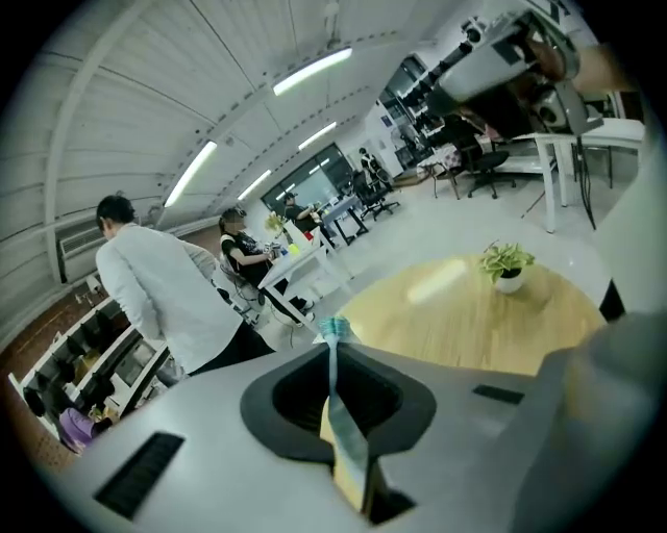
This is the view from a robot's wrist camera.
Would you say the surface at (398, 214) sits under 7 m away from the camera?
A) No B) Yes
-> B
Is the distance from the camera to the surface at (419, 248) greater than the distance to the surface at (207, 178)?
A) No B) Yes
-> A
Give an estimate of the distance between the surface at (208, 218) and the surface at (389, 166).
A) 3.42 m B) 1.98 m C) 5.91 m D) 1.14 m
-> C
Of the surface at (355, 217) and the surface at (426, 212), which lies nearer to the camera?
A) the surface at (355, 217) B) the surface at (426, 212)
-> B
From the camera's point of view, is the surface at (389, 166) or the surface at (208, 218) farther away?
A) the surface at (208, 218) B) the surface at (389, 166)
-> B
For the log: distance between the surface at (426, 212) and the surface at (207, 178)?
A) 8.68 m B) 17.73 m C) 4.25 m D) 36.20 m
-> C
